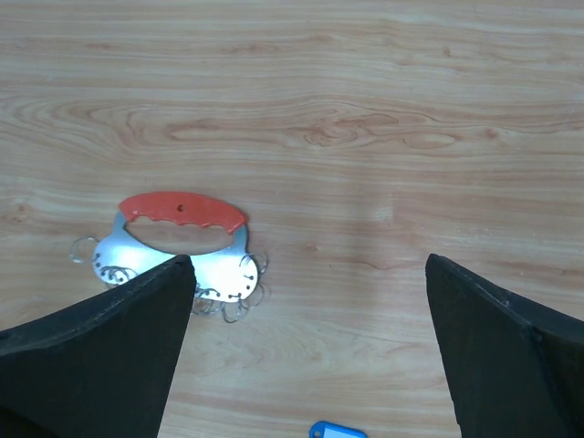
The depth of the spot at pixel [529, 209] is 31.5 cm.
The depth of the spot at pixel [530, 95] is 32.5 cm.
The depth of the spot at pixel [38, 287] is 36.4 cm.
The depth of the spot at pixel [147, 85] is 37.3 cm.
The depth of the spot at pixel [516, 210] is 31.7 cm.
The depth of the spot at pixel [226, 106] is 36.0 cm.
